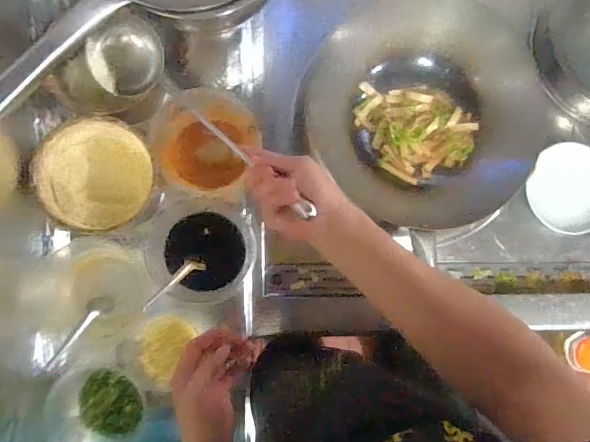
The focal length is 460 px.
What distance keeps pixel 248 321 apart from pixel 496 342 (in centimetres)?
46.6

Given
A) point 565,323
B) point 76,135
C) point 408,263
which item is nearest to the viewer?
point 408,263

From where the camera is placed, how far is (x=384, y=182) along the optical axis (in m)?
0.920

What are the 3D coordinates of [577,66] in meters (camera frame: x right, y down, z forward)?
(0.644, -0.348, 1.018)

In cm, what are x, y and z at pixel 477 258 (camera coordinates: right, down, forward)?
(37.4, 7.9, 91.1)

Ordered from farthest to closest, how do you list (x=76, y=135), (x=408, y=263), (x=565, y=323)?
(x=565, y=323) → (x=76, y=135) → (x=408, y=263)

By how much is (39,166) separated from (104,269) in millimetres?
183

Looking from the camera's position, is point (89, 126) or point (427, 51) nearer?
point (89, 126)

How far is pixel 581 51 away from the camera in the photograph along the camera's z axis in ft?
3.304

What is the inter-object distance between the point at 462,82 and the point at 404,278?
54.2 centimetres

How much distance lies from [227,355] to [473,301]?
296 millimetres

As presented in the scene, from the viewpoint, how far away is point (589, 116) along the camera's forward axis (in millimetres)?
943

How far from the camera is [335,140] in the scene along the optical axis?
930 mm

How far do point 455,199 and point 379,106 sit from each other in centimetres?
22.5

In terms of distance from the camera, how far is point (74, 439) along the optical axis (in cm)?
75.2

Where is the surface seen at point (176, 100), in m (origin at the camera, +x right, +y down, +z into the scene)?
(-0.187, -0.192, 0.761)

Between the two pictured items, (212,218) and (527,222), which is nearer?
(212,218)

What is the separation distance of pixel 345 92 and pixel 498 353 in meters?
0.609

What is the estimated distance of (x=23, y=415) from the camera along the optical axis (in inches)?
25.91

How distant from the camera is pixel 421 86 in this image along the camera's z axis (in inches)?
34.46

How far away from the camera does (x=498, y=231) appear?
908 mm

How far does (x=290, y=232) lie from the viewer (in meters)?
0.507
